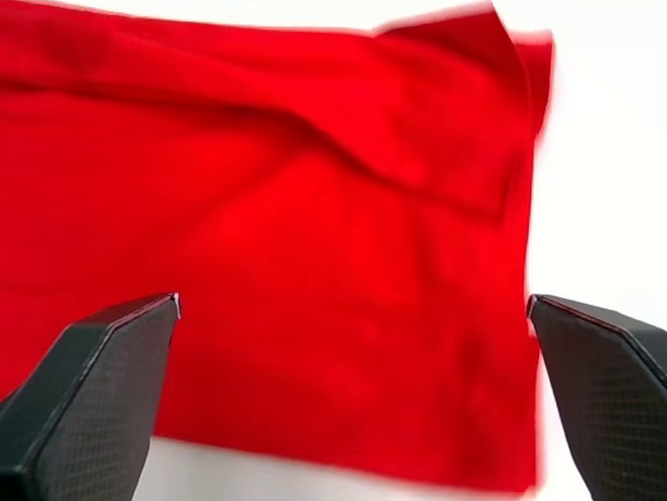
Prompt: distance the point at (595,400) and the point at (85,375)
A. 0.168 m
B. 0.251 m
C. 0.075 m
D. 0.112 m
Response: C.

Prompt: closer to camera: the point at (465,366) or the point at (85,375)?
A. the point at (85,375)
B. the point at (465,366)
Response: A.

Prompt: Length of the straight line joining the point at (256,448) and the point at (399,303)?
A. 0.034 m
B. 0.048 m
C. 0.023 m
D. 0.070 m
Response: D.

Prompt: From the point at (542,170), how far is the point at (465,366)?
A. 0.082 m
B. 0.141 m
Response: A.

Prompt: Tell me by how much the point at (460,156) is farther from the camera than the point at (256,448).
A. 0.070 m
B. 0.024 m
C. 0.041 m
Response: C.

